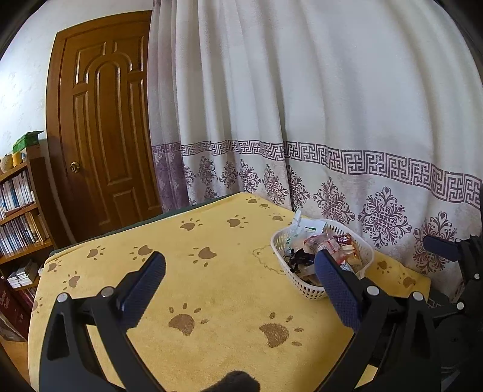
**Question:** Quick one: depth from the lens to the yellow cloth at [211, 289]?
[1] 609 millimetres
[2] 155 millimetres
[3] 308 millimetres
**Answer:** [3]

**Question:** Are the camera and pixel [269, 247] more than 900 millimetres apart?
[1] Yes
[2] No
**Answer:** [2]

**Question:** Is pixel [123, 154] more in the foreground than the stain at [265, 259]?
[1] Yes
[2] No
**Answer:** [2]

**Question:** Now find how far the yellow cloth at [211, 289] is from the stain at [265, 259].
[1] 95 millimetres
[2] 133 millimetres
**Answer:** [2]

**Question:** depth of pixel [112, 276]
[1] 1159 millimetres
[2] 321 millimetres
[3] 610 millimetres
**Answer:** [2]

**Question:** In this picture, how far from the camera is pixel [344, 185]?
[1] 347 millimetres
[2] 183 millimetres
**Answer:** [1]

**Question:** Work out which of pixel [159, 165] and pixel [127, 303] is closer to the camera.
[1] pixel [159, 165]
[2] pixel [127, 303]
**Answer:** [2]

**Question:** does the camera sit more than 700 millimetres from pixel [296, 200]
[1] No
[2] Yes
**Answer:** [1]

